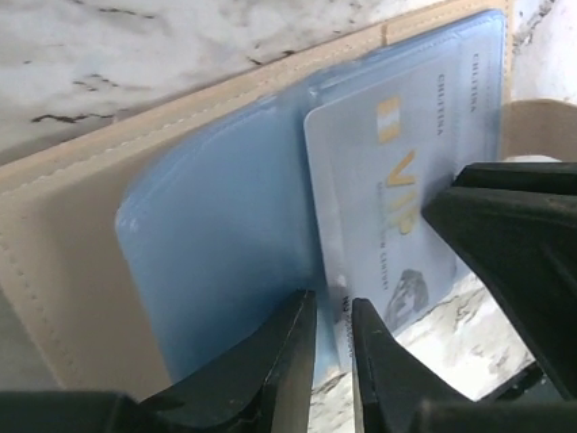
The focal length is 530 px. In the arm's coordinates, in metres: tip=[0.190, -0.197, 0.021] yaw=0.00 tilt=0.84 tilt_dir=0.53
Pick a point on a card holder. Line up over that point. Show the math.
Card holder: pixel (42, 238)
Going straight down, the gripper lands at: (319, 306)
Gap right in the picture ≈ -0.061 m
Gap up in the picture ≈ 0.042 m
Picture right, in the arm's axes = (cos(yaw), sin(yaw)) = (cos(0.00), sin(0.00)) = (1.000, 0.000)
Picture up, in the arm's axes = (-sin(yaw), cos(yaw)) = (0.000, 1.000)
Move = gap right × picture right + gap up × picture up = -0.061 × (1.000, 0.000) + 0.042 × (0.000, 1.000) = (-0.061, 0.042) m
Target = tip + move = (0.190, -0.197) + (-0.061, 0.042) = (0.129, -0.155) m
Distance to move = √((-0.061)² + 0.042²) = 0.074 m
Lined up before the move (within 0.02 m)? 0.074 ≥ 0.02, so no
